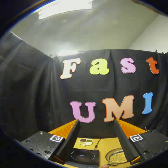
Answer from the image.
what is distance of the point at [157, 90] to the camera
About 20.1 inches

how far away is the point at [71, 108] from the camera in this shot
About 32.1 inches

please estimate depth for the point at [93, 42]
About 45.9 inches

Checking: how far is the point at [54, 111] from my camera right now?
About 34.7 inches

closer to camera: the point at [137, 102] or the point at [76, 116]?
The point at [137, 102]

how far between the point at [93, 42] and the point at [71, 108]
About 49.3 inches

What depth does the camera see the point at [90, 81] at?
About 31.4 inches

